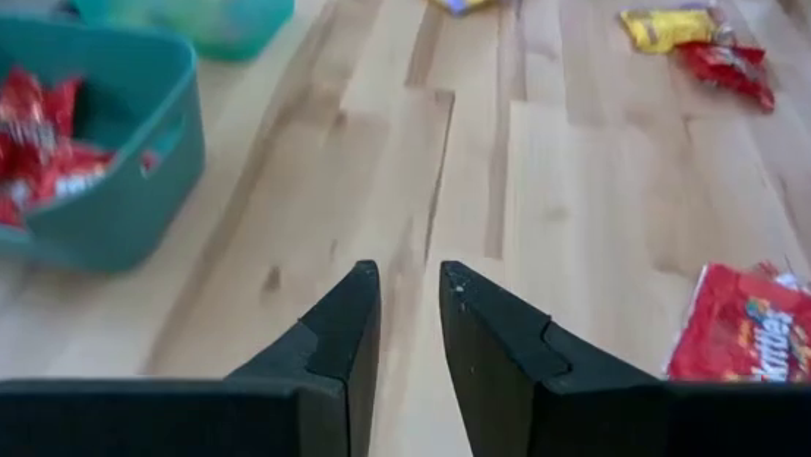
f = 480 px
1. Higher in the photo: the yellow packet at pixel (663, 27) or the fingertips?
the yellow packet at pixel (663, 27)
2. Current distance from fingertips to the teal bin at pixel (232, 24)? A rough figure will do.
337 millimetres
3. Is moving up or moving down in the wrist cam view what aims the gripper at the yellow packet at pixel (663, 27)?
up
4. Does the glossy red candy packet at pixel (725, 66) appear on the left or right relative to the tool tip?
right
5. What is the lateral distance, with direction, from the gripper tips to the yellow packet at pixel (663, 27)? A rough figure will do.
258 millimetres to the right
